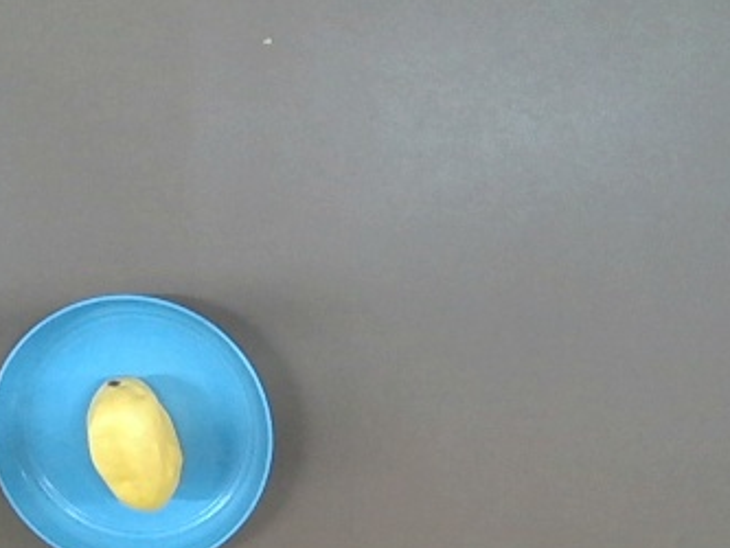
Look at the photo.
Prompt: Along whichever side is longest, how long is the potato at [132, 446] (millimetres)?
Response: 87

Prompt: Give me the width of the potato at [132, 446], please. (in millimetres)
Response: 56

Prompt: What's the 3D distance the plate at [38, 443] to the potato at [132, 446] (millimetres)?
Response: 104

